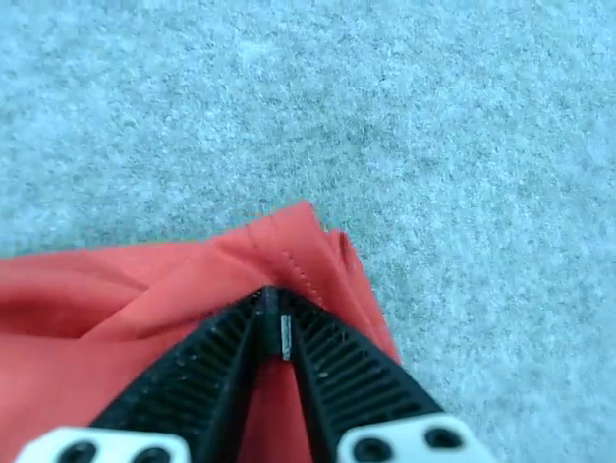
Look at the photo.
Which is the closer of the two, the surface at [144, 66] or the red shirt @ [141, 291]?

The red shirt @ [141, 291] is the nearer one.

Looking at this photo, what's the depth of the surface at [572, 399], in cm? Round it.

Around 18 cm.

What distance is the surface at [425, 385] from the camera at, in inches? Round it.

Depth: 7 in.

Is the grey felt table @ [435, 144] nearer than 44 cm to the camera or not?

yes

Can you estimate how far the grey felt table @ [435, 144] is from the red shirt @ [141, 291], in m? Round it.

Looks like 0.14 m.

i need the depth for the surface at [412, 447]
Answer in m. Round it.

Estimated at 0.07 m.

